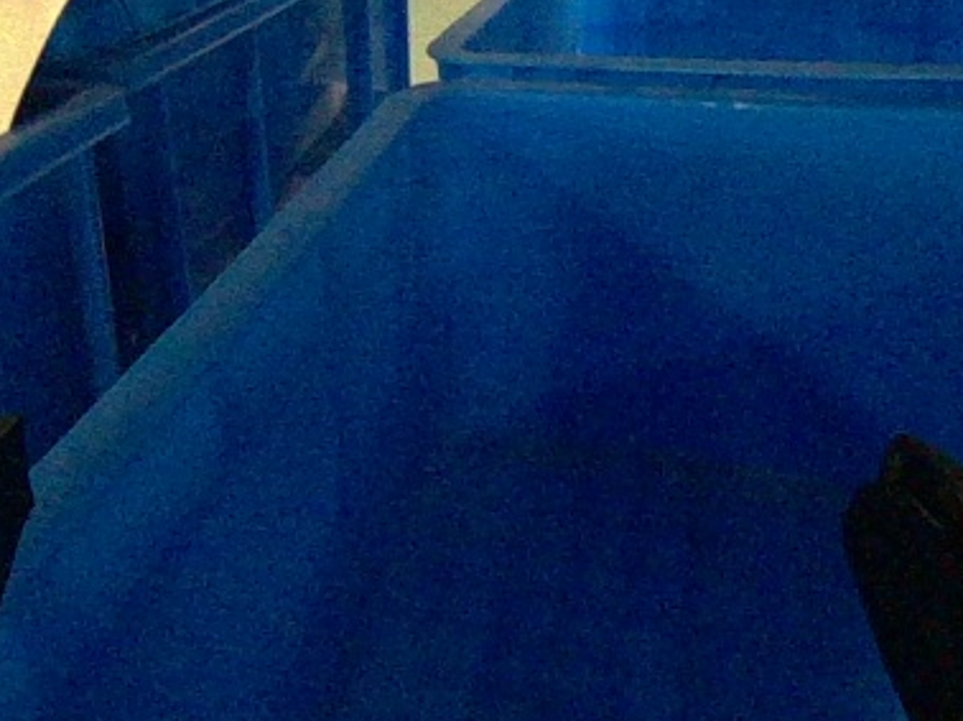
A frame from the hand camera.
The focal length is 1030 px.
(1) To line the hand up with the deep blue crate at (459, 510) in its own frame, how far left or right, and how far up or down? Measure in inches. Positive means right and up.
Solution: [1.2, -9.7]
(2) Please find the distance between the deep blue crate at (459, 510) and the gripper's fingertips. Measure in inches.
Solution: 13.1
